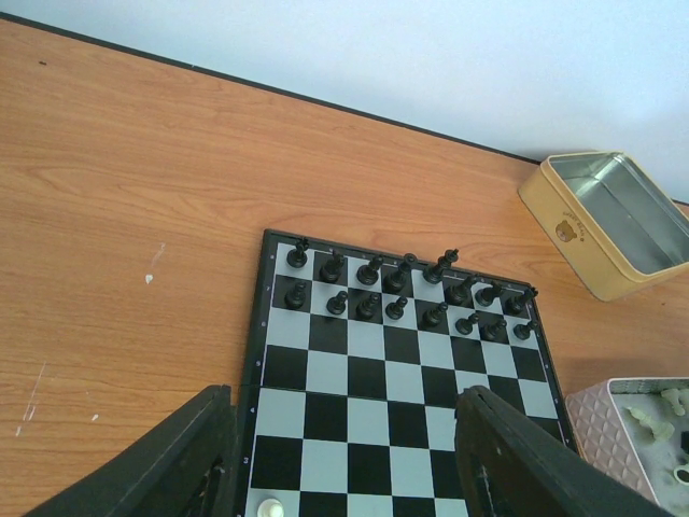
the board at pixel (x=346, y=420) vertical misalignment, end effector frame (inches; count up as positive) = -6.2
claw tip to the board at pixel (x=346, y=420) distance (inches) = 8.6
